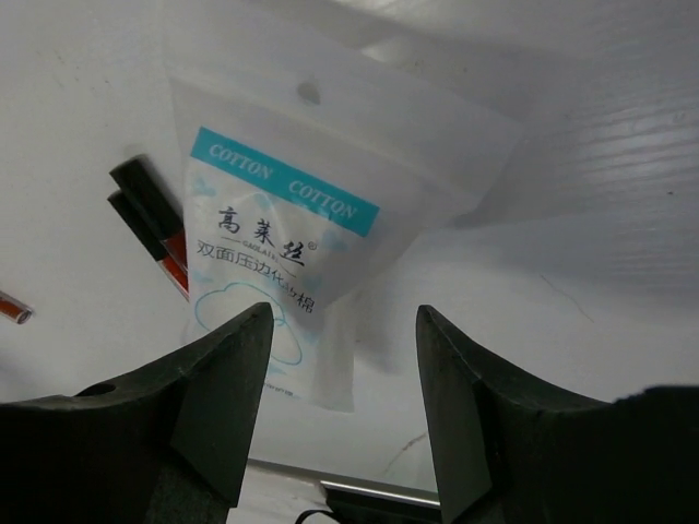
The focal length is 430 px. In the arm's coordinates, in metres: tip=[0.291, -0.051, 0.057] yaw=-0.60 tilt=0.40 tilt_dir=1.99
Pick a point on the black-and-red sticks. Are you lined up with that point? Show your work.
Black-and-red sticks: at (151, 216)
Spot straight below the gripper: (372, 260)
Offset right in the image: about -0.111 m
Offset up in the image: about -0.002 m
Image right, in the arm's axes = (cos(yaw), sin(yaw)) = (cos(-0.60), sin(-0.60)) = (0.825, -0.565)
Image up, in the arm's axes = (-sin(yaw), cos(yaw)) = (0.565, 0.825)
Move = offset right * image right + offset up * image up = -0.111 * (0.825, -0.565) + (-0.002) * (0.565, 0.825) = (-0.093, 0.061) m
New position = tip + move = (0.291, -0.051) + (-0.093, 0.061) = (0.198, 0.010) m
Distance to move = sqrt((-0.093)^2 + 0.061^2) = 0.111 m
Lined up (within 0.02 m)? 0.111 >= 0.02, so no
